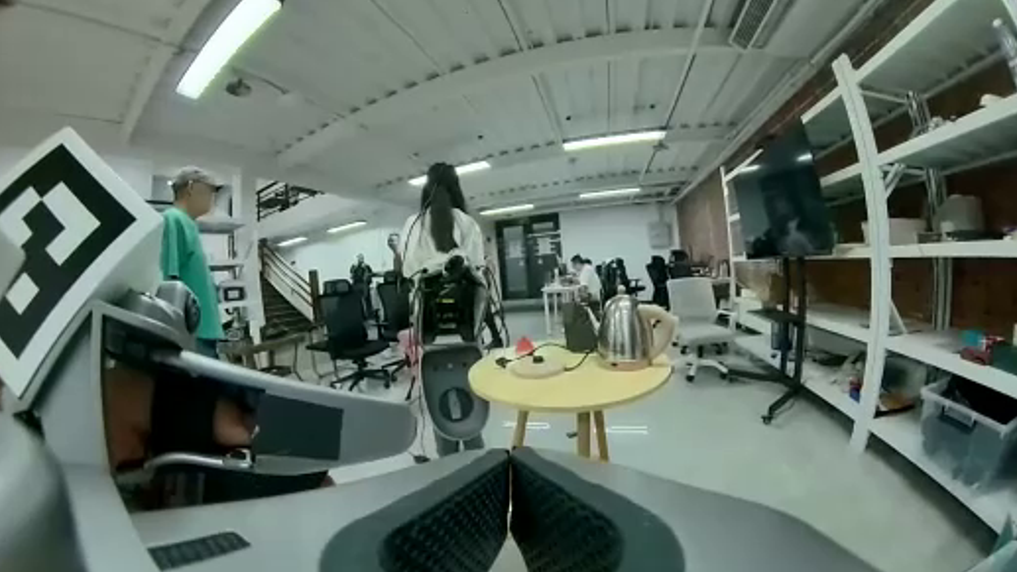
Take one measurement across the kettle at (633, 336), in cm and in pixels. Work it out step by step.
Physical size ≈ 18.6 cm
Edges: (601, 324), (665, 348)
Size in pixels = sqrt((665 - 601)^2 + (348 - 324)^2) = 68 px
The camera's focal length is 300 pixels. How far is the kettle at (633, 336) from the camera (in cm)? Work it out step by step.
Distance = focal length * physical size / size in pixels = 300 * 18.6 / 68 = 82.1 cm
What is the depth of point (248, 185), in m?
2.75
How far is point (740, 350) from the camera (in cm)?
274.7
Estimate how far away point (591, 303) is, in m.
1.02
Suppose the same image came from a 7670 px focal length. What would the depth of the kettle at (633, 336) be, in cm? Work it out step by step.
Distance = focal length * physical size / size in pixels = 7670 * 18.6 / 68 = 2098.0 cm
